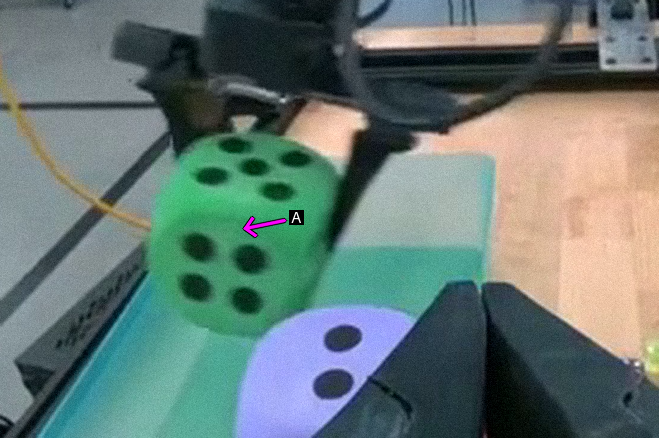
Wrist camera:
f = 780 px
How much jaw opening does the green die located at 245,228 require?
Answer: 0.088 m
